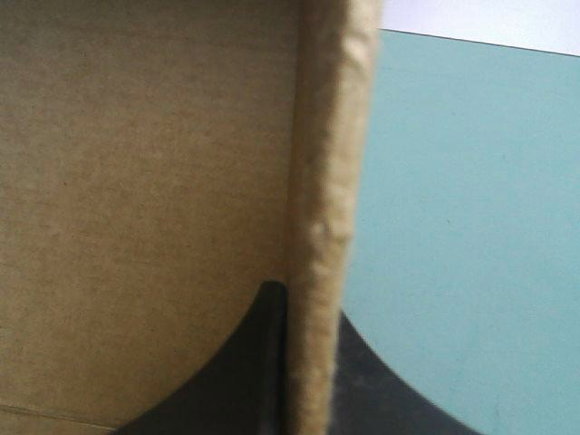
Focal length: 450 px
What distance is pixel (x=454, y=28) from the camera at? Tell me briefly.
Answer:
Depth: 499 millimetres.
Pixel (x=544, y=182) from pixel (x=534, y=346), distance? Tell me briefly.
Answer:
approx 149 millimetres
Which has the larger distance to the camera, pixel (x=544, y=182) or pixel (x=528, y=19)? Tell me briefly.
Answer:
Pixel (x=528, y=19).
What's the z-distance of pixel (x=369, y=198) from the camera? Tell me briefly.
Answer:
I'd say 404 millimetres.
